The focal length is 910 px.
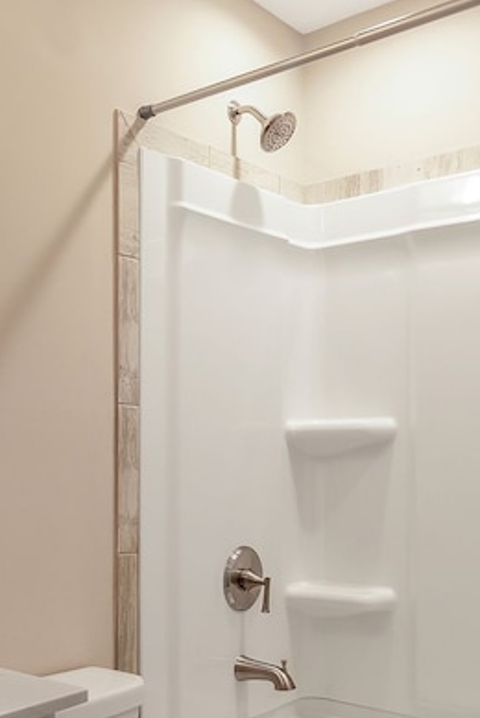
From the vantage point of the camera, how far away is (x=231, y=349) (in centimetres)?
237

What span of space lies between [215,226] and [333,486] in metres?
0.81

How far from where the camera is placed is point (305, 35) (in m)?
2.88

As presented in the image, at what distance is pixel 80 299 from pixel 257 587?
35.8 inches

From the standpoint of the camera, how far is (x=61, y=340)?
190 centimetres

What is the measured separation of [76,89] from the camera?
6.54ft

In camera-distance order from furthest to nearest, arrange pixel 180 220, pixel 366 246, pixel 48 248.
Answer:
pixel 366 246 → pixel 180 220 → pixel 48 248

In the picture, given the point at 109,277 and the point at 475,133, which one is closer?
the point at 109,277

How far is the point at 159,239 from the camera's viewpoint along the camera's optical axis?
85.5 inches

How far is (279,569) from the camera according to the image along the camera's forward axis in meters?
2.49

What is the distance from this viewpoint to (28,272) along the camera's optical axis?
1.83 m

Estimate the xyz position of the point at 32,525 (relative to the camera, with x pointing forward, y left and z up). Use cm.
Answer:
(180, 42, -34)

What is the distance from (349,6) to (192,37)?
1.91 ft

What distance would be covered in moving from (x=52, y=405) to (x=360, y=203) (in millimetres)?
1187

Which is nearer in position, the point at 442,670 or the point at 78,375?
the point at 78,375

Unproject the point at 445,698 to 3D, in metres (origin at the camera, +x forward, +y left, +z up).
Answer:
(2.36, -0.51, -0.86)

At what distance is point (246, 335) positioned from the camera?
2.42 meters

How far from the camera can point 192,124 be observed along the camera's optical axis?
7.75 ft

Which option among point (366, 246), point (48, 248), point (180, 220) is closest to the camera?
point (48, 248)

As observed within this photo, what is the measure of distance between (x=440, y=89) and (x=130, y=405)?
50.0 inches

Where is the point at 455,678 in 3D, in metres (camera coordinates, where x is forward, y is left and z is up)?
(2.36, -0.53, -0.80)

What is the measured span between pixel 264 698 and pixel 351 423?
0.76 meters

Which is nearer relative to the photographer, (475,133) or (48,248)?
(48,248)
